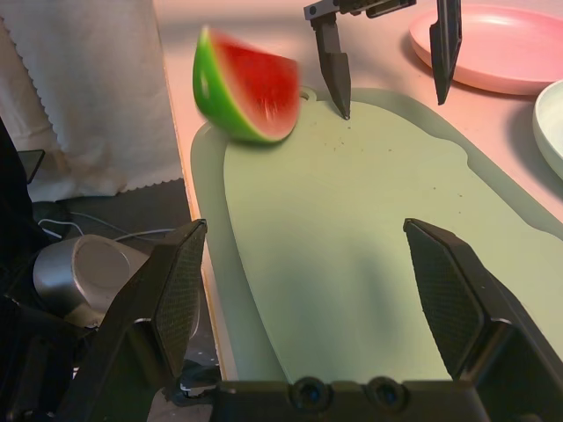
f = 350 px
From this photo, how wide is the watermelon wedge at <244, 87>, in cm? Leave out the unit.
6.3
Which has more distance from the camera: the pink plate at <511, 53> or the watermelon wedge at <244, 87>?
pink plate
